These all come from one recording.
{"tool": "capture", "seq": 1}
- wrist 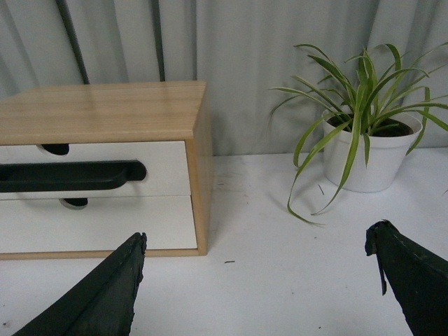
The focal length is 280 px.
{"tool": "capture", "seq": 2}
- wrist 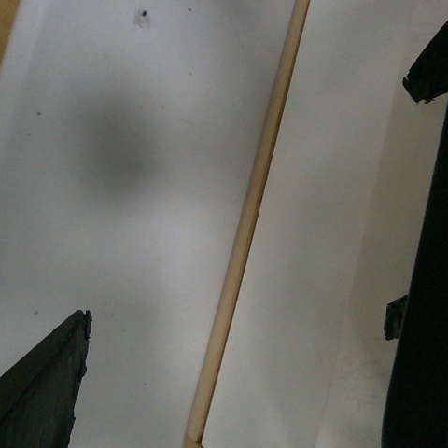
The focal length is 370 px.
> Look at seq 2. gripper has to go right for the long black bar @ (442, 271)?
Yep
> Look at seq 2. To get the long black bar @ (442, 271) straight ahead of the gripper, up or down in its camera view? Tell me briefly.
Move up in the image.
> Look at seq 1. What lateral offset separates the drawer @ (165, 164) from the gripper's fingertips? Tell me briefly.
Approximately 8.2 centimeters left.
